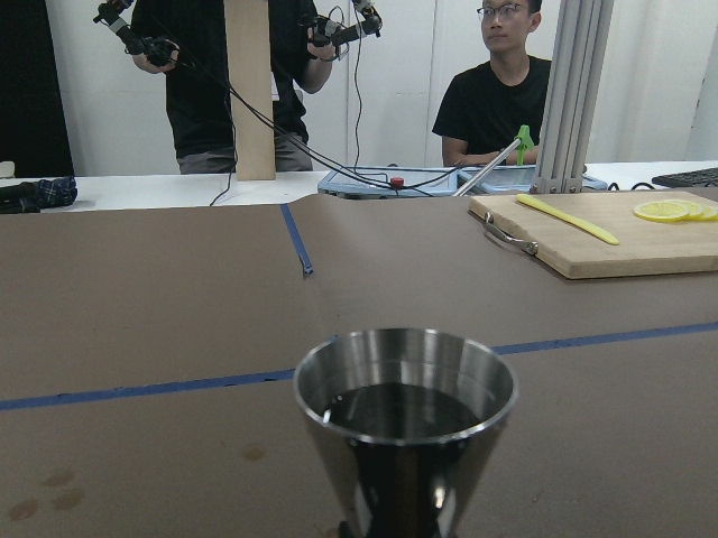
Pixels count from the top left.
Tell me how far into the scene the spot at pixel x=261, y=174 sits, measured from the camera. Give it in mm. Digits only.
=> 1267
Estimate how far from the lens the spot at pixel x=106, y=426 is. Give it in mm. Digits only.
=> 281
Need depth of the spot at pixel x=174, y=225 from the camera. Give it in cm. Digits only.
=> 59.8
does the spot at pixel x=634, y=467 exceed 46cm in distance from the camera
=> No.
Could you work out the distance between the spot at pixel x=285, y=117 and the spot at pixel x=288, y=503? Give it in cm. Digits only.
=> 146.8
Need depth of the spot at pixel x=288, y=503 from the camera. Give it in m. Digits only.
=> 0.236
